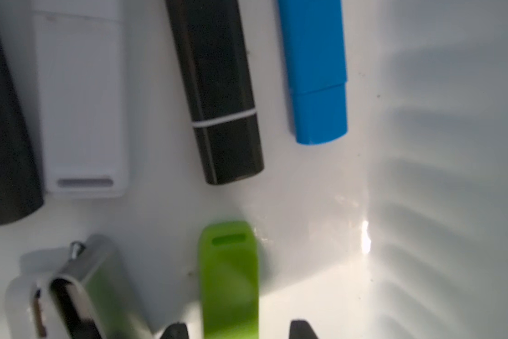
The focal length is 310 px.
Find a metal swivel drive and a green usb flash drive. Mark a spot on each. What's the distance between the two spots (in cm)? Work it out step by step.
Metal swivel drive: pixel (92, 306), depth ≈ 8.0 cm
Green usb flash drive: pixel (229, 284), depth ≈ 9.5 cm
Offset in the image plane ≈ 3.5 cm
Depth offset = 9.5 - 8.0 = 1.5 cm
Straight-line distance = sqrt(offset in the image plane^2 + depth offset^2) = sqrt(3.5^2 + 1.5^2) = 3.8 cm
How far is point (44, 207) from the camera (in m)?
0.083
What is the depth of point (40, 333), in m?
0.087
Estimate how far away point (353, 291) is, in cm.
11.9
